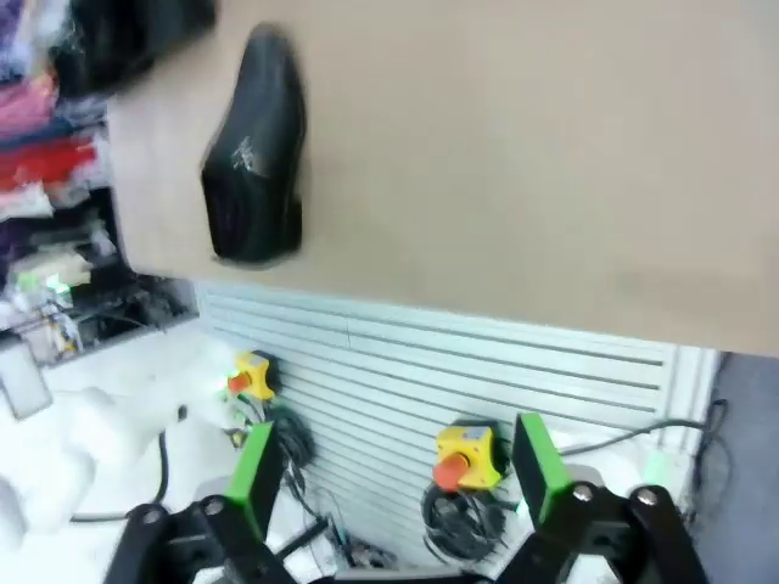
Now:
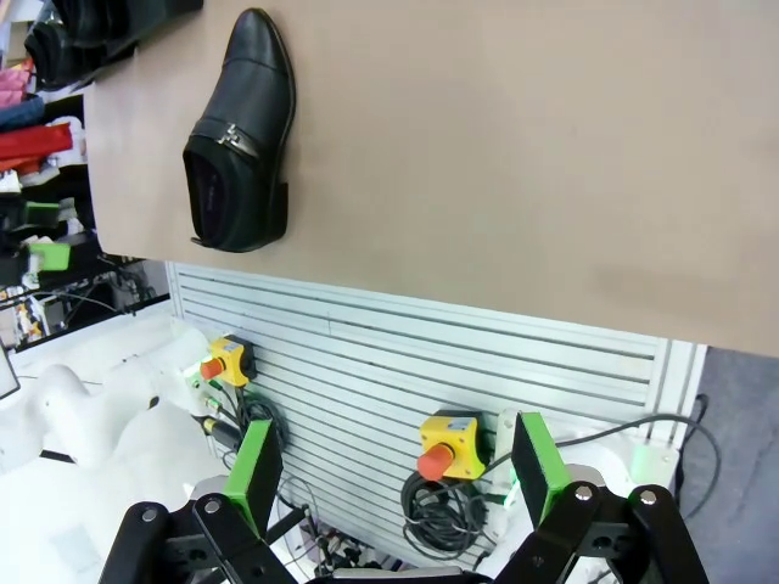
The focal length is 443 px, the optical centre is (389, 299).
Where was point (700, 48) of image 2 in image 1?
[682, 49]
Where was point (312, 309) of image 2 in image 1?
[333, 323]
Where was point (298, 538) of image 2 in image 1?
[328, 549]
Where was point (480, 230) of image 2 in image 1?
[478, 242]
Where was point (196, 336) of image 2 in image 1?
[224, 351]
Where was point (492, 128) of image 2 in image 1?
[485, 143]
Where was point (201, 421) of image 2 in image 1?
[230, 434]
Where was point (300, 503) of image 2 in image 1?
[324, 512]
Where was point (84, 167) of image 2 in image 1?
[112, 188]
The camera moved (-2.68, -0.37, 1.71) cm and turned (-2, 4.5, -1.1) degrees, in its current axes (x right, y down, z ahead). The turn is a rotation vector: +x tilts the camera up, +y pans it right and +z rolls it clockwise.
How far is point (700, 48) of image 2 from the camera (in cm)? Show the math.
Match in image 1: (682, 49)
Lens distortion: too large to triangulate
Depth ≈ 21.8 cm
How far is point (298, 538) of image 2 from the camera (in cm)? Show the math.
Match in image 1: (328, 549)
Lens distortion: too large to triangulate
Depth ≈ 93.3 cm
